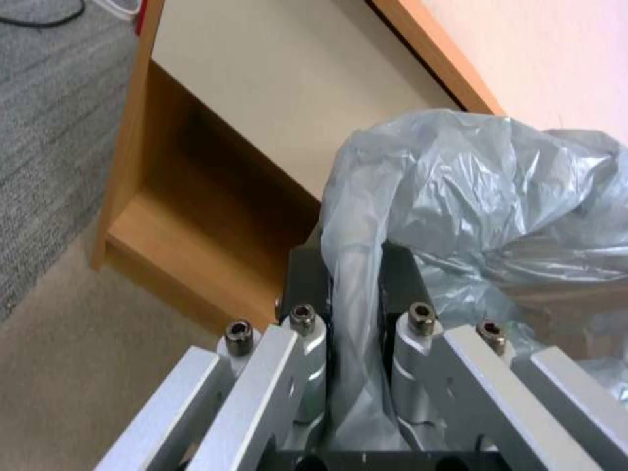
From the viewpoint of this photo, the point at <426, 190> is 14.3cm away.
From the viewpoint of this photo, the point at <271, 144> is 33.2cm away.
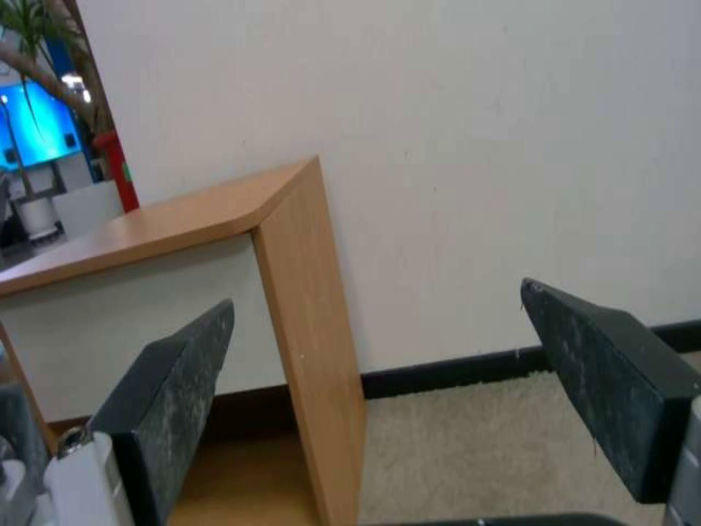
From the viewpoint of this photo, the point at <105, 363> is 47.3cm away.
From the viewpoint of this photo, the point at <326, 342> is 57.4cm away.
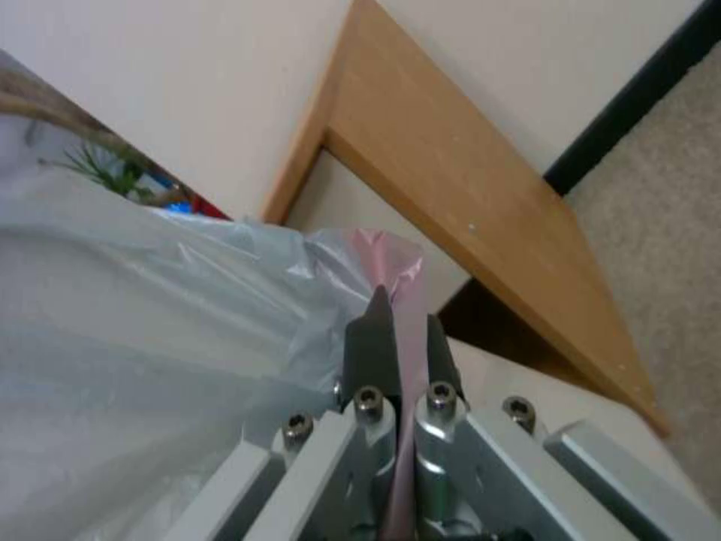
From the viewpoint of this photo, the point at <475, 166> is 41.7cm away.
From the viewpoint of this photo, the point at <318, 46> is 57.2cm away.
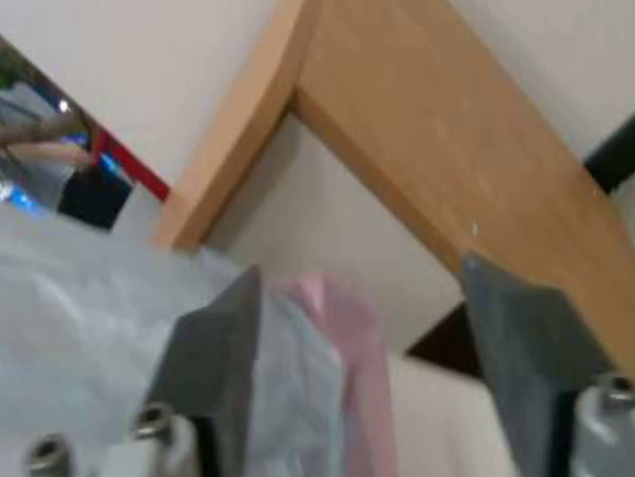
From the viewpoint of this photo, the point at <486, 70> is 56.0cm away.
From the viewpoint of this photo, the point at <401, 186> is 32.2cm away.
